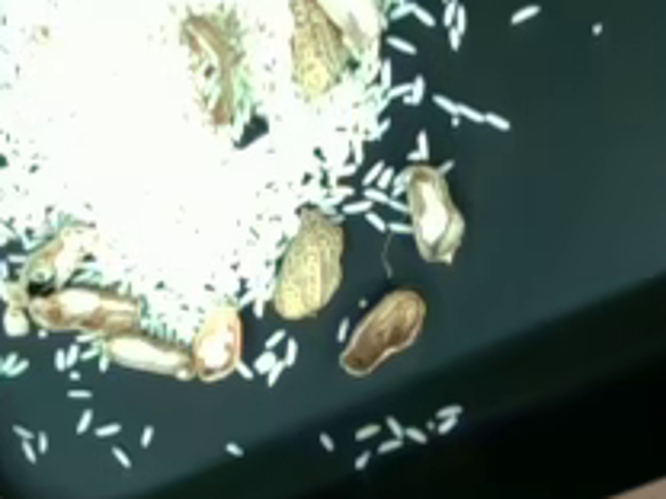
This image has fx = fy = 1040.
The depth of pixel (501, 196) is 25.1cm.
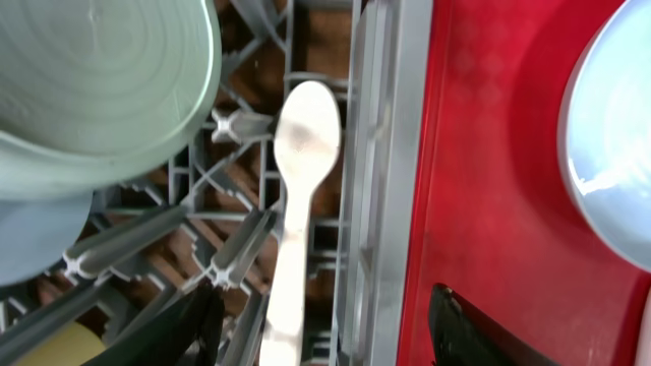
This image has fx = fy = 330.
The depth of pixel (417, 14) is 9.7cm.
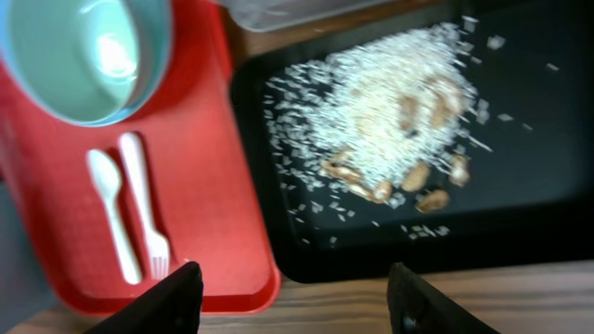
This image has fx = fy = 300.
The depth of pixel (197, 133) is 27.8cm.
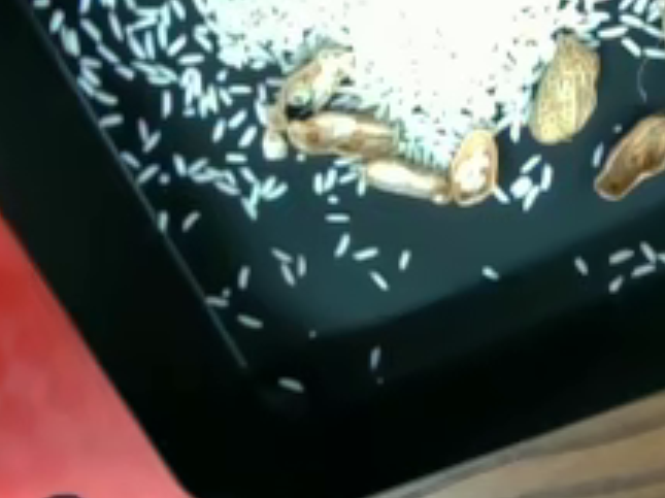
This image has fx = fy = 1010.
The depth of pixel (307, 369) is 28.7cm.
